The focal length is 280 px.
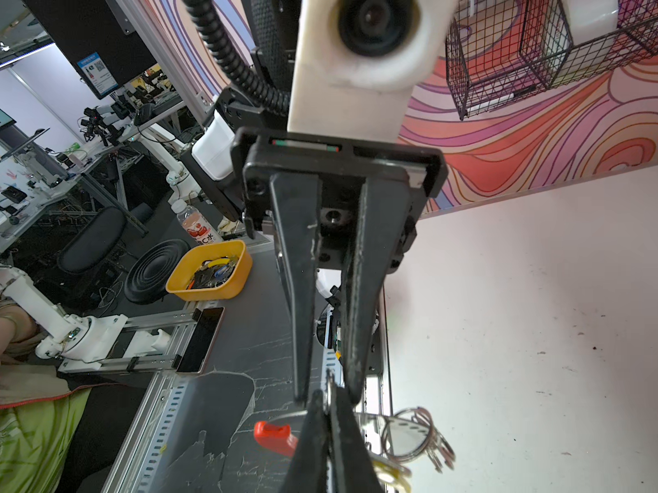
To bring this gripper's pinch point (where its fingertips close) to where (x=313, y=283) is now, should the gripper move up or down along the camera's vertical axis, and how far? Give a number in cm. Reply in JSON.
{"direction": "up", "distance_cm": 3.7}

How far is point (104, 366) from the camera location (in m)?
0.732

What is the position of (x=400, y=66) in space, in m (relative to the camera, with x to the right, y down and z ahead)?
(0.019, -0.045, 0.074)

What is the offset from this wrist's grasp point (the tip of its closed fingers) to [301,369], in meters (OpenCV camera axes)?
(-0.007, -0.009, 0.005)

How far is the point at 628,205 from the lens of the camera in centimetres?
53.5

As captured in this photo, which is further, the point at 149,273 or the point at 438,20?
the point at 149,273

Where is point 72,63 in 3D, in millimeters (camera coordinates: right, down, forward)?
(-530, -356, 562)

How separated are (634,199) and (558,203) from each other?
111 millimetres

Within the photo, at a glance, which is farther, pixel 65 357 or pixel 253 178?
pixel 65 357

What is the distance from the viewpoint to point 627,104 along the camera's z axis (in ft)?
1.809

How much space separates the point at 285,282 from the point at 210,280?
0.764 metres

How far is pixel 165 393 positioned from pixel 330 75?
0.765 metres

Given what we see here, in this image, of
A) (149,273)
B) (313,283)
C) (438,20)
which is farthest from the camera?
(149,273)

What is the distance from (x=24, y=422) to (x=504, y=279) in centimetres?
107.5

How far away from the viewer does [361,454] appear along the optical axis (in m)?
0.065

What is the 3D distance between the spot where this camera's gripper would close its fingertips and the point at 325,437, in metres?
0.023

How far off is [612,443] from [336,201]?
0.484 metres

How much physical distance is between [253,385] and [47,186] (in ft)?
9.706

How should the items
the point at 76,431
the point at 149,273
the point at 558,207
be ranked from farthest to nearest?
1. the point at 149,273
2. the point at 76,431
3. the point at 558,207

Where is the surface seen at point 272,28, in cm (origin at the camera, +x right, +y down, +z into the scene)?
(-3.0, -10.7, 14.3)

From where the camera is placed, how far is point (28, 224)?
2.142 m

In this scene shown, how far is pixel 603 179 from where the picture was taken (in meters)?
0.586

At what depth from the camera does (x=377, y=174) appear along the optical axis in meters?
0.118

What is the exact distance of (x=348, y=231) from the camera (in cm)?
15.1

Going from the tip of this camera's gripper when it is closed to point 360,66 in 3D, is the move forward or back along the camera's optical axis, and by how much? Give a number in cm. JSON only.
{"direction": "back", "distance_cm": 1.9}

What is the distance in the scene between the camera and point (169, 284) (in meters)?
0.786

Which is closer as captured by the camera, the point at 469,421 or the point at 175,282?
the point at 469,421
